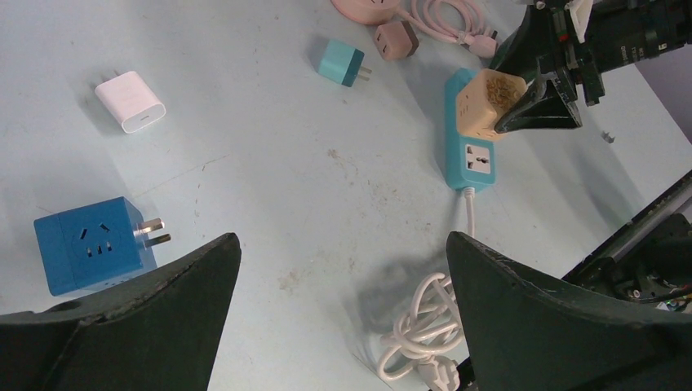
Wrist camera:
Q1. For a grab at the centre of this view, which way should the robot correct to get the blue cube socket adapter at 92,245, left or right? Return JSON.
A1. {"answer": "left"}

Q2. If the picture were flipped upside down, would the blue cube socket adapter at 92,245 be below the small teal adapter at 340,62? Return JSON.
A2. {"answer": "no"}

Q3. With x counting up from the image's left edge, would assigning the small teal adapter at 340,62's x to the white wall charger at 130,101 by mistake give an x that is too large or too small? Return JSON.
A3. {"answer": "too large"}

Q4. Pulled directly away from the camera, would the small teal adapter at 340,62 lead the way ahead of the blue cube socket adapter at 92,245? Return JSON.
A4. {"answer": "yes"}

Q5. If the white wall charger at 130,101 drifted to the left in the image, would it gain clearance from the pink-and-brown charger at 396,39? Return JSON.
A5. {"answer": "yes"}

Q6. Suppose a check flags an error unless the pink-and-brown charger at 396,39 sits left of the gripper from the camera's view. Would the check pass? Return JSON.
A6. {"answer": "no"}

